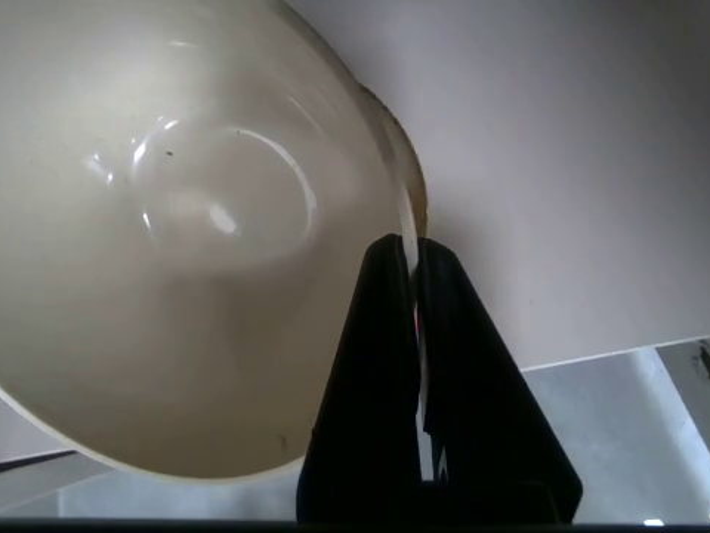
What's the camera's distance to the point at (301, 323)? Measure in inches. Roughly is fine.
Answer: Close to 7 inches.
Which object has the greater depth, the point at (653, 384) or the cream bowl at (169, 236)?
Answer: The point at (653, 384), by depth.
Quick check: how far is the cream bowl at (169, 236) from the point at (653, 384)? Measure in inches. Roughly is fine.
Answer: About 21 inches apart.
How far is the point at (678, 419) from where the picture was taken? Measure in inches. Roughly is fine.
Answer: The depth is 20 inches.
